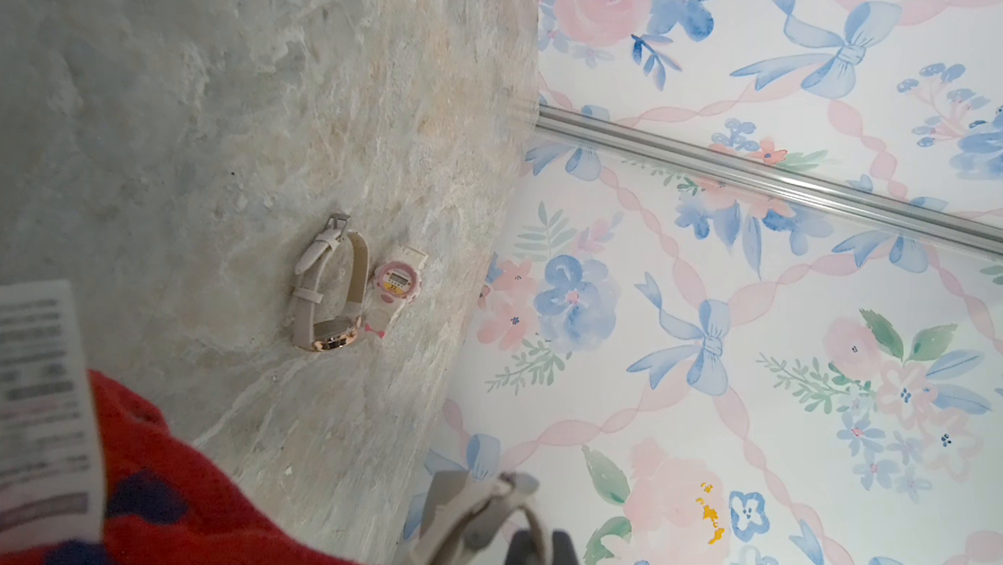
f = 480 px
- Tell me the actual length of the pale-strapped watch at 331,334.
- Tip to tip, the pale-strapped watch at 331,334 measures about 7.0 centimetres.
